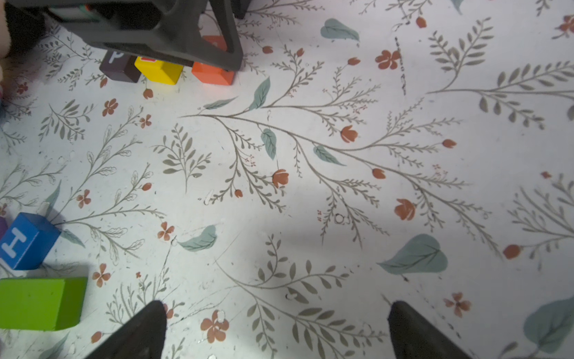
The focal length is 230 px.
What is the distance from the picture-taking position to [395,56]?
0.172m

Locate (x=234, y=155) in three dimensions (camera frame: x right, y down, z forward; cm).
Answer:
(-3.9, -1.7, 17.0)

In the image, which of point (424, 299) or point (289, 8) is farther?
point (289, 8)

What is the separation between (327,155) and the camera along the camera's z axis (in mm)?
158

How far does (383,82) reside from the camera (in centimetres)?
16.7

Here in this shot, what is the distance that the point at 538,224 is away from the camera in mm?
126

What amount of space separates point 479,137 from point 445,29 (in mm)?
80

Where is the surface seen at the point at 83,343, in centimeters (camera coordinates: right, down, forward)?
(-13.6, 10.3, 14.7)

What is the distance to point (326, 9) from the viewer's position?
196mm

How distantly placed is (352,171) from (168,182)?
135 mm

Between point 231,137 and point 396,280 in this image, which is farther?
point 231,137

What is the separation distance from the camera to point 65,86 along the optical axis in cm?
22.7

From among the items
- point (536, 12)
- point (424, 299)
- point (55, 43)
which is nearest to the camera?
point (424, 299)

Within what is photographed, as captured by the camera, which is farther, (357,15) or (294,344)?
(357,15)

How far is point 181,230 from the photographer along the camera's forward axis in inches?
6.27

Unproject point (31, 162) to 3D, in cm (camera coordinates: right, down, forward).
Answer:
(-23.6, -1.4, 20.4)

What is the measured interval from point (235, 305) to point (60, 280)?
120 millimetres

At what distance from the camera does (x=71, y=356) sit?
0.145 metres

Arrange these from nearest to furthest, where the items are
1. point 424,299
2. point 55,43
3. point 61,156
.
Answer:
point 424,299 < point 61,156 < point 55,43

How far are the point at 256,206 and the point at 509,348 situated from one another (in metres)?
0.145

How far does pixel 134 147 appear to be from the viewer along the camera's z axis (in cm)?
18.8

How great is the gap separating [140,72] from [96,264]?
6.25 inches

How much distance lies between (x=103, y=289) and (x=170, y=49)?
0.156 metres
